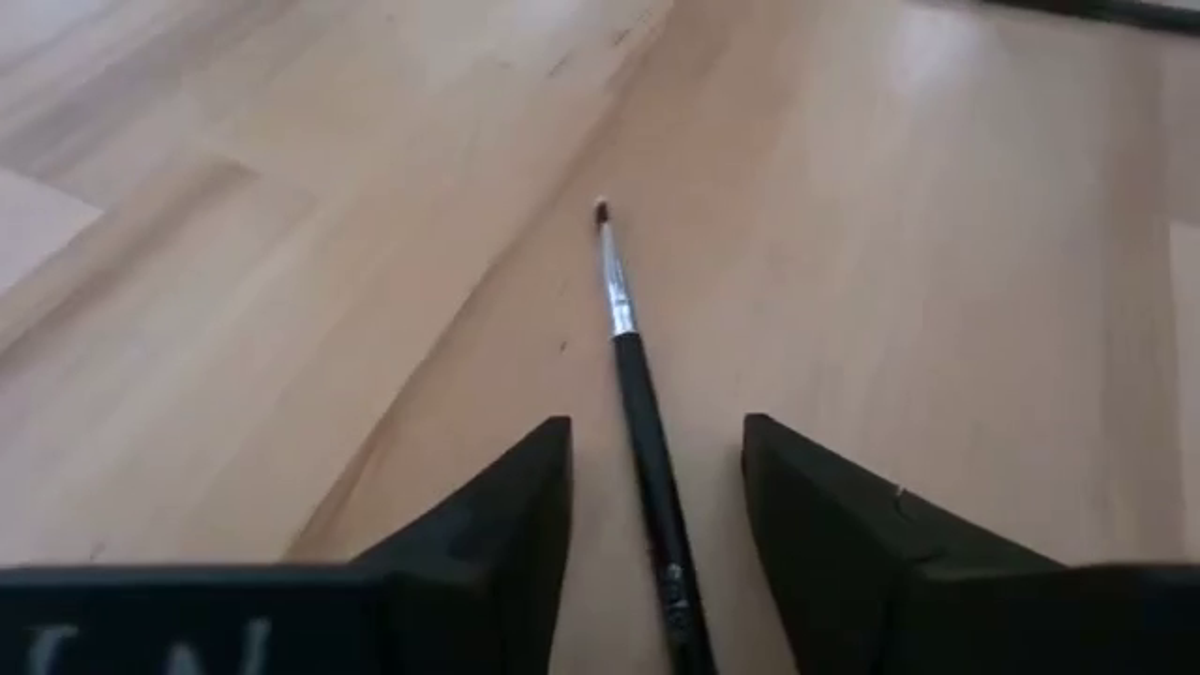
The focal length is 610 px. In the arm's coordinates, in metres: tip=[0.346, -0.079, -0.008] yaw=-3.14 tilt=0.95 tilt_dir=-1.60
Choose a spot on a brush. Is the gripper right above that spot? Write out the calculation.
Brush: pixel (638, 405)
Going straight down, the gripper lands at: (660, 450)
Offset right in the picture ≈ -0.004 m
Offset up in the picture ≈ 0.008 m
Picture right, in the arm's axes = (cos(yaw), sin(yaw)) = (cos(-3.14), sin(-3.14)) = (-1.000, -0.002)
Picture up, in the arm's axes = (-sin(yaw), cos(yaw)) = (0.002, -1.000)
Move = offset right · picture right + offset up · picture up = -0.004 · (-1.000, -0.002) + 0.008 · (0.002, -1.000) = (0.004, -0.008) m
Goal = tip + move = (0.346, -0.079) + (0.004, -0.008) = (0.350, -0.087) m
Distance to move = √(0.004² + (-0.008)²) = 0.009 m
Lined up (within 0.02 m)? 0.009 < 0.02, so yes
